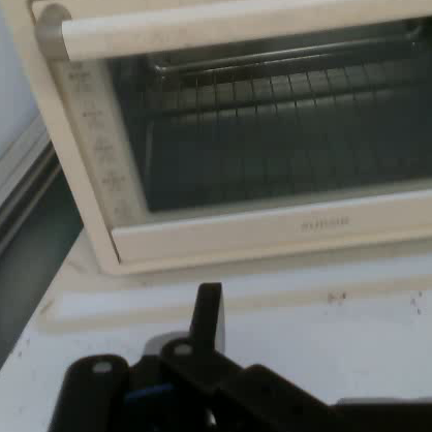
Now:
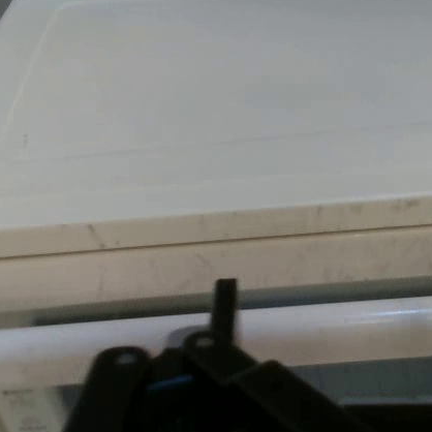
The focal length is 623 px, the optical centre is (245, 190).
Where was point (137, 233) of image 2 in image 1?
out of view
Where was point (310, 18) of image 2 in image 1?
out of view
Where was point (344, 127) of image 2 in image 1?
out of view
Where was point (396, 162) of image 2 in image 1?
out of view
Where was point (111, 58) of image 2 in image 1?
out of view
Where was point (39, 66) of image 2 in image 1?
out of view
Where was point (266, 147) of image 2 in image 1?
out of view
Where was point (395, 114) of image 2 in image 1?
out of view
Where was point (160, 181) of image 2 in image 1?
out of view
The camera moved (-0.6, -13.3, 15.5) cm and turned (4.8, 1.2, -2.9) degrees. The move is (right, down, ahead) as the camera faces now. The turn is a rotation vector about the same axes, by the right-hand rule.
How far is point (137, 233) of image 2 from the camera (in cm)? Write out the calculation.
In image 1: out of view, so can't triangulate
Depth: about 26.8 cm
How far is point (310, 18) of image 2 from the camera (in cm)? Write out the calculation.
In image 1: out of view, so can't triangulate
Depth: about 43.6 cm
